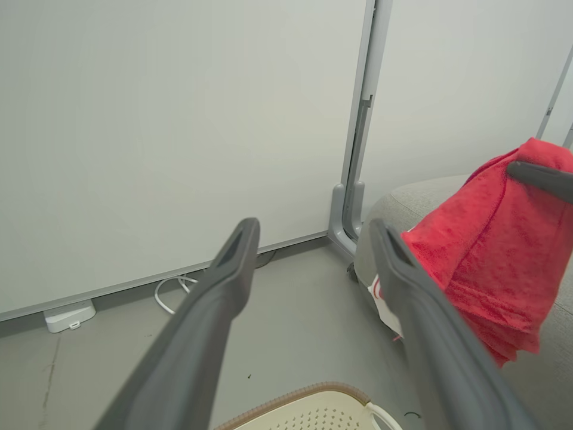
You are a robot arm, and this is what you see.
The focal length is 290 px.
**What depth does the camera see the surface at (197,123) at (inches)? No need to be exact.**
About 25 in

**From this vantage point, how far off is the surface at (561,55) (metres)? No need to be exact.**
About 1.02 m

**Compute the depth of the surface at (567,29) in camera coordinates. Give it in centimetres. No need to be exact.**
About 96 cm

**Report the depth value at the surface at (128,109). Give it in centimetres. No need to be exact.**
About 56 cm

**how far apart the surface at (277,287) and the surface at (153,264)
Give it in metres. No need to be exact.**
About 0.32 m

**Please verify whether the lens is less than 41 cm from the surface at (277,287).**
No

